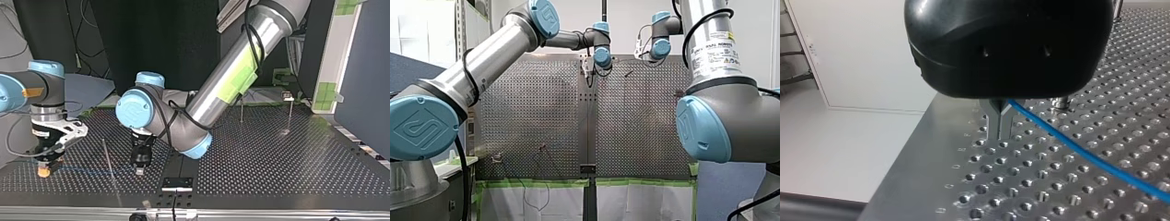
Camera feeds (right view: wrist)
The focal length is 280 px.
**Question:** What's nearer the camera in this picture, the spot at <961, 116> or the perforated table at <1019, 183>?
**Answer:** Closer: the perforated table at <1019, 183>

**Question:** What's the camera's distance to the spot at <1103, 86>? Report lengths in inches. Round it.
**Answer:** I'd estimate 12 in.

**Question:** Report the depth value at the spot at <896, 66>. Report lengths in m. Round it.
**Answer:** It's roughly 1.36 m from the lens.

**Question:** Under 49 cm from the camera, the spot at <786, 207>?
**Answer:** Yep.

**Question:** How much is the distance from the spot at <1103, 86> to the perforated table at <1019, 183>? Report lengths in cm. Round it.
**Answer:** About 18 cm, straight-line.

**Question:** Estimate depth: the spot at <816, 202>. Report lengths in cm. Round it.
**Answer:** 22 cm.

